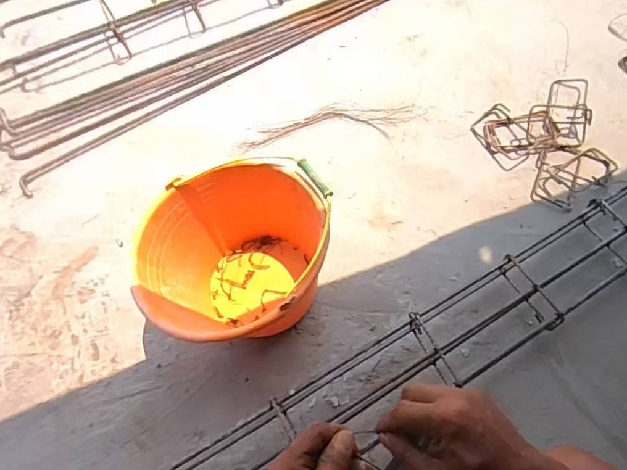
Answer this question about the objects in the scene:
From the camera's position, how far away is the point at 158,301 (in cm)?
71.0

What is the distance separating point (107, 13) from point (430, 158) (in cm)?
92.1

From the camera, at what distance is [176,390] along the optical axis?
0.835m

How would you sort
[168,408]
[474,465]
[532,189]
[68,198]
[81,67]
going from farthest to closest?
[81,67] → [68,198] → [532,189] → [168,408] → [474,465]

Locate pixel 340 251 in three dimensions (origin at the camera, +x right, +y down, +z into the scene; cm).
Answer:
(6.5, 3.6, 92.3)

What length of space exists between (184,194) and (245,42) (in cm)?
64.9

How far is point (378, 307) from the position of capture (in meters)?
0.852

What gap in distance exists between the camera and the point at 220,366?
32.94 inches

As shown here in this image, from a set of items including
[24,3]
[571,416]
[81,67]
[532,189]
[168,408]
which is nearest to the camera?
[571,416]

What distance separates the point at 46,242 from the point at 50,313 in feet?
0.554

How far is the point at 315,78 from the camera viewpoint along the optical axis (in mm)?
1141

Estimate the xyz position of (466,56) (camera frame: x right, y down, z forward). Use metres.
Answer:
(0.411, -0.469, 1.133)

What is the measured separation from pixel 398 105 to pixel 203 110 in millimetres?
471

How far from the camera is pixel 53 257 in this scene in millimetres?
1022

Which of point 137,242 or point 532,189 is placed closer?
point 137,242

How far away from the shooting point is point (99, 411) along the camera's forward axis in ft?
2.824

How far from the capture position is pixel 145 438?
2.674ft

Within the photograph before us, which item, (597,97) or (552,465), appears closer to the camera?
(552,465)

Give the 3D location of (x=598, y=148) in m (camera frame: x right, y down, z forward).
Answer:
(0.660, -0.203, 0.924)

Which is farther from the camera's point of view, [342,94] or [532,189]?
[342,94]

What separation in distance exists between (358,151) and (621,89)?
2.218 ft

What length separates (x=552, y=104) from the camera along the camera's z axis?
97.6cm

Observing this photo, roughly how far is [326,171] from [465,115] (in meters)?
0.364
